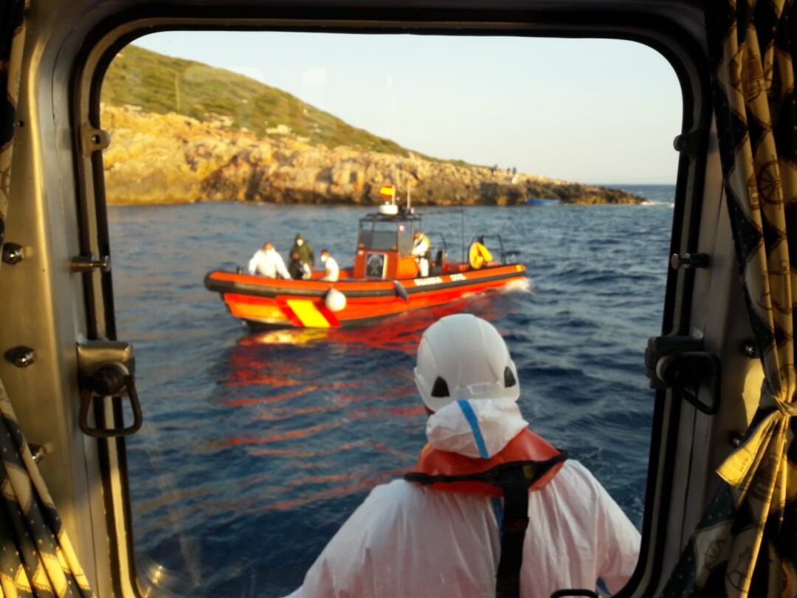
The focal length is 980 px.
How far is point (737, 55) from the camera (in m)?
2.04
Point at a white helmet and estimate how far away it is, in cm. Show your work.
Position in the image: (464, 362)
Edges: (418, 356), (516, 370)
Span in the image = √((516 - 418)² + (370 - 356)²) = 99 px
True span ≈ 23.5 cm
Depth = focal length · true span / span in the image = 980 · 23.5 / 99 = 232.6 cm
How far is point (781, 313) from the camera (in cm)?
209.0
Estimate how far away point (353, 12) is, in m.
2.35
